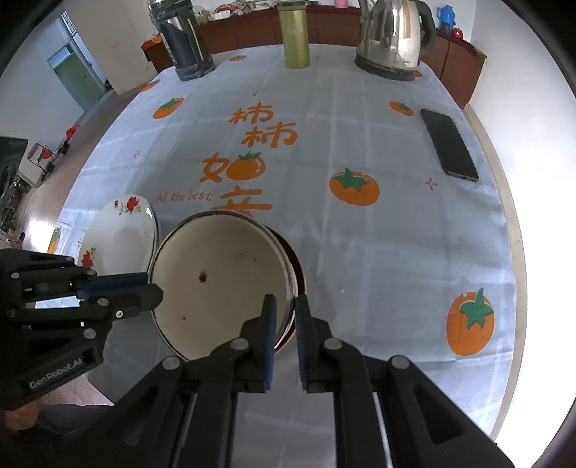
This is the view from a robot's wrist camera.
[INFO] the cream enamel bowl near 223,281 ↔ the tablecloth near 360,270 distance (cm): 14.0
[INFO] the black phone near 449,144 to point 327,267 dist (cm): 30.8
[INFO] closest between the tablecloth near 360,270 and the cream enamel bowl near 223,281: cream enamel bowl
[INFO] the black phone near 449,144 camera distance (cm): 26.2
